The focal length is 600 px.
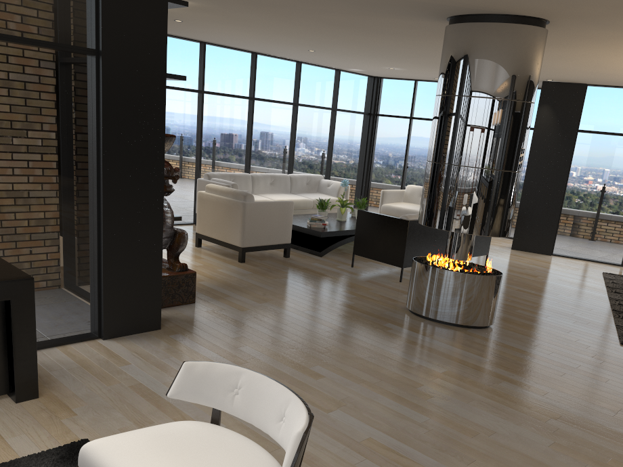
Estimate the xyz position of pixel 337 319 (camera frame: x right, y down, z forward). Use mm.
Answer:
(243, 796, 5511)

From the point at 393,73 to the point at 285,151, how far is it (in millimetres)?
2401

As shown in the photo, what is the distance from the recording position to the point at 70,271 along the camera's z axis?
14.2ft

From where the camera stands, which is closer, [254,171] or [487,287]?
[487,287]

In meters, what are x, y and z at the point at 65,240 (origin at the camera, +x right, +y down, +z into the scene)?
(-1.73, 0.05, 4.27)

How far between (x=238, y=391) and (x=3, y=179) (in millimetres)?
2404

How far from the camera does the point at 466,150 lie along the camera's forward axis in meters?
5.37

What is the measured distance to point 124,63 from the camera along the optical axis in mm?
4259

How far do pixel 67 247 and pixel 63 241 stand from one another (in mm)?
49

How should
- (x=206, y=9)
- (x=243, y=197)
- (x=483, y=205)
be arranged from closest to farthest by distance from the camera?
(x=483, y=205) < (x=206, y=9) < (x=243, y=197)

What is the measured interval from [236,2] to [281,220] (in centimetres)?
271

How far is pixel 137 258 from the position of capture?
4.57m

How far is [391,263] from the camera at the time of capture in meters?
7.23

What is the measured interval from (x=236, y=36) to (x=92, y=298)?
4935mm

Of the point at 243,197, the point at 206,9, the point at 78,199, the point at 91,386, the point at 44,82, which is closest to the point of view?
the point at 91,386

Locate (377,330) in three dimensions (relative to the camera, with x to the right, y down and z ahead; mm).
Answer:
(592, 869, 5287)

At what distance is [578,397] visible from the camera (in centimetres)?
420

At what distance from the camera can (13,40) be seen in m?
3.80

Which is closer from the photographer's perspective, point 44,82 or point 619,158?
point 44,82

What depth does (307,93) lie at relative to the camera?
10966mm

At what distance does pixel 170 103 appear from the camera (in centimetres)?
913

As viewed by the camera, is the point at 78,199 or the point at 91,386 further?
the point at 78,199

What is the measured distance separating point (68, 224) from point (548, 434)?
3.51m
